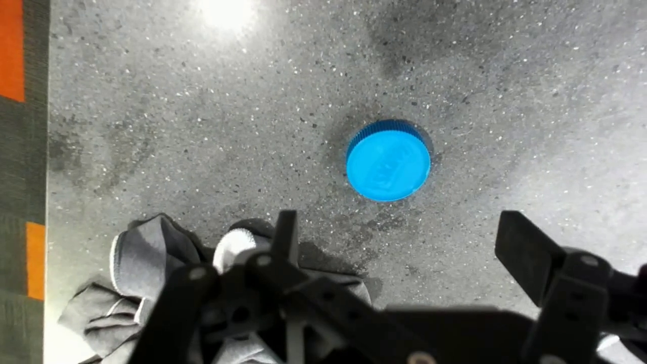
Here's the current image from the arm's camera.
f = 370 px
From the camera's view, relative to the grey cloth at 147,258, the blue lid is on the right.
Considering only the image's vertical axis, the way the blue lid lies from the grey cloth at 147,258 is up.
